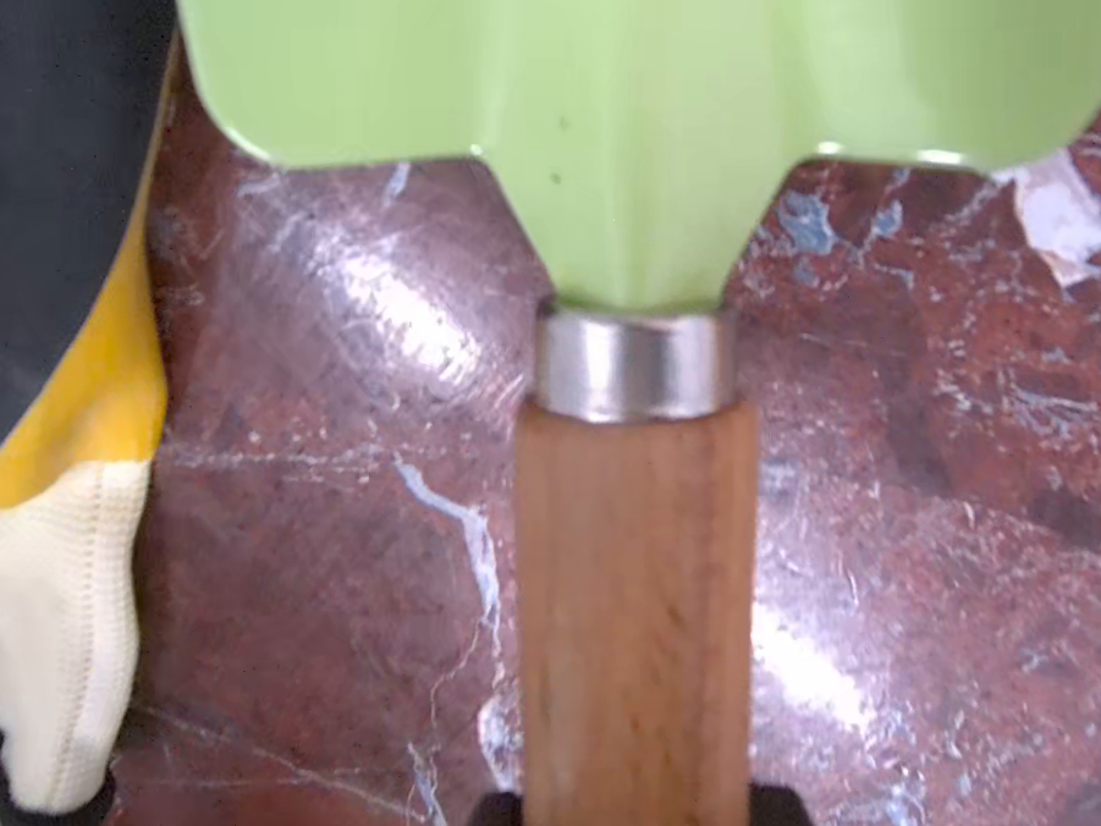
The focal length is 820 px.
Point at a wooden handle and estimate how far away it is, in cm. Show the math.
Pixel: (631, 501)
Edge pixels: (524, 754), (747, 754)
Size in pixels = 747 - 524 = 223 px
Actual size ≈ 1.9 cm
Depth = focal length · actual size / size in pixels = 820 · 1.9 / 223 = 7.0 cm
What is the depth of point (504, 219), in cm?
13.5
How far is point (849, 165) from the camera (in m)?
0.130
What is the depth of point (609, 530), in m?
0.067
